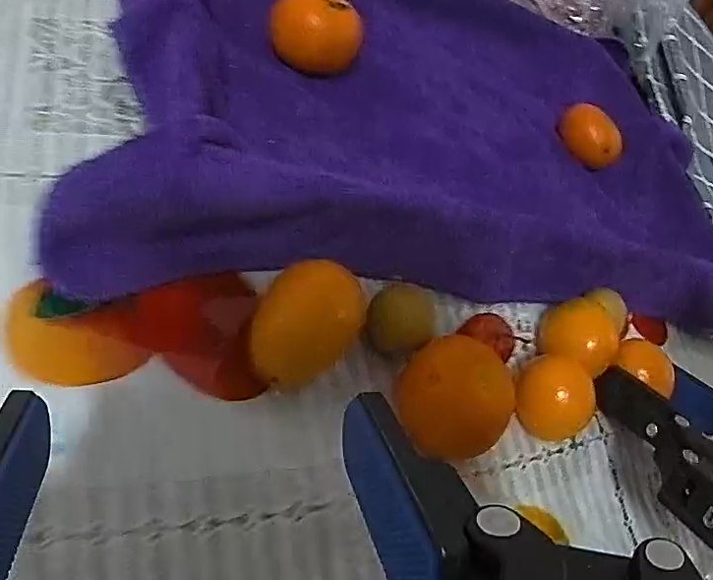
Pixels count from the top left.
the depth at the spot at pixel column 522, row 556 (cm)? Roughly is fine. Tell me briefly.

Roughly 8 centimetres from the viewpoint.

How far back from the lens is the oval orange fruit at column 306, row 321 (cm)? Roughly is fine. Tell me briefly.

About 17 centimetres.

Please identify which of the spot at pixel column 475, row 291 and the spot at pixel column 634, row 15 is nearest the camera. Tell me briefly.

Should be the spot at pixel column 475, row 291.

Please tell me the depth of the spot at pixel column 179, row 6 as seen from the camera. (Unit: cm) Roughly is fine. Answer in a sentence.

It's roughly 21 centimetres from the lens.

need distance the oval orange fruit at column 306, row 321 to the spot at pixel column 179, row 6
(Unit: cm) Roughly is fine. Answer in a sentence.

It comes to 13 centimetres.

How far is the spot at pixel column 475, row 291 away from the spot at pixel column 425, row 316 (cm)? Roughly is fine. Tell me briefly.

Close to 5 centimetres.

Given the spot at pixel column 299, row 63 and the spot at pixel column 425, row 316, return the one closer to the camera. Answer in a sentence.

The spot at pixel column 425, row 316 sits closer.

